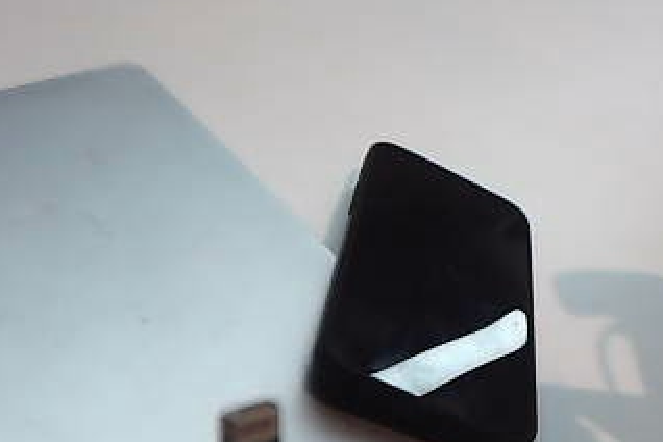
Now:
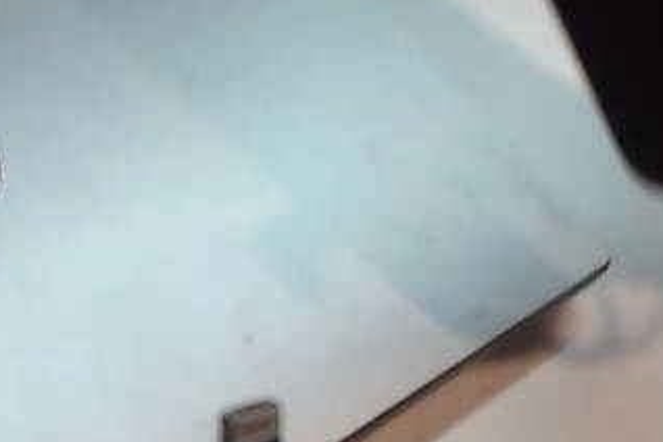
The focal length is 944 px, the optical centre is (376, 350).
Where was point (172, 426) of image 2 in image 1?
out of view
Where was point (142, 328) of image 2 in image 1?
out of view
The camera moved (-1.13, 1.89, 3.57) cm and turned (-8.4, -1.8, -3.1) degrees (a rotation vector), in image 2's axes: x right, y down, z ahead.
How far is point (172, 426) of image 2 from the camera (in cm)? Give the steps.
Same point in image 1: out of view, so can't triangulate
Depth by eye ≈ 21.1 cm
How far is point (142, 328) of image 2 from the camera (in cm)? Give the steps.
Same point in image 1: out of view, so can't triangulate
Depth by eye ≈ 22.1 cm
